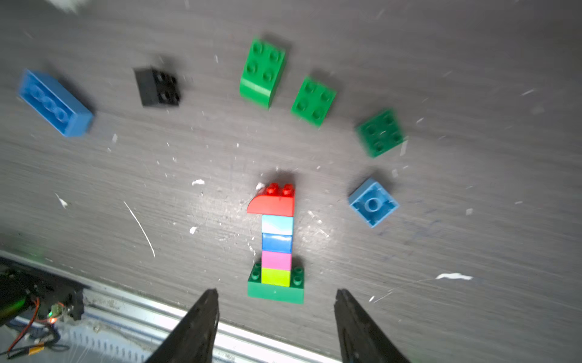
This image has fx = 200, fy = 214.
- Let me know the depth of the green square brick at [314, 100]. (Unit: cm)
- 18.5 centimetres.
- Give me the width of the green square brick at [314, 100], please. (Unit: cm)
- 3.1 centimetres.
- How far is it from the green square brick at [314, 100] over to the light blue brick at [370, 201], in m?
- 0.107 metres.
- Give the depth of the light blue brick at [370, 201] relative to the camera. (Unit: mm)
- 203 millimetres.
